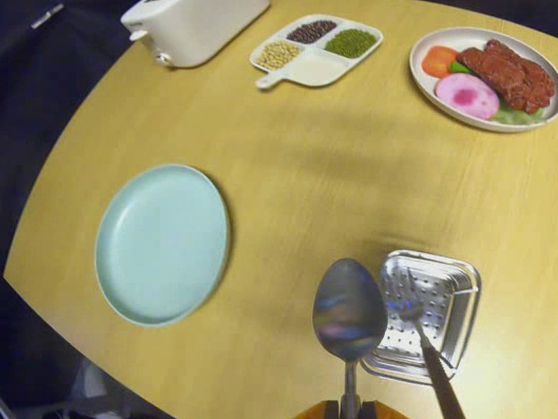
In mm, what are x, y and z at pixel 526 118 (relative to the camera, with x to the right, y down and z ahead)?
(262, -133, 303)

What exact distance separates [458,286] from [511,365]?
10.4 cm

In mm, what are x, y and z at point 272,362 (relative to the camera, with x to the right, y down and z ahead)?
(-12, 172, 313)

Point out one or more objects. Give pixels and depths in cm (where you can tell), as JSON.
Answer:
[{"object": "spoon", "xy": [348, 311]}, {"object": "food plate", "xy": [488, 78], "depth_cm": 32.7}, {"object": "divided tray", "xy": [314, 52], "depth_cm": 44.5}]

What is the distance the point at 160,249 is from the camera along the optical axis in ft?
1.35

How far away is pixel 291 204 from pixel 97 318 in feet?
1.08

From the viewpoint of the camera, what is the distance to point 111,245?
43.8cm

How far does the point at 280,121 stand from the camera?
16.95 inches

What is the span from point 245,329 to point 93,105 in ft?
2.08

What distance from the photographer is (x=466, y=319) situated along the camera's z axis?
26.2 centimetres

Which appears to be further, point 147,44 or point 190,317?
point 147,44

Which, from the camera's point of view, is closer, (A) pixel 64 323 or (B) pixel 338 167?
(B) pixel 338 167

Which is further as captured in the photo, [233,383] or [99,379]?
[99,379]

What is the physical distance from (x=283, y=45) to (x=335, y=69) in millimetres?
108

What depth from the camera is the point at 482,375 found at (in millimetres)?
238

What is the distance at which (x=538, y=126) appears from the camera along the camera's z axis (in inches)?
11.33

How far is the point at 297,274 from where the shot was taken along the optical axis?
0.34 m

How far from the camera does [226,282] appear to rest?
1.208ft
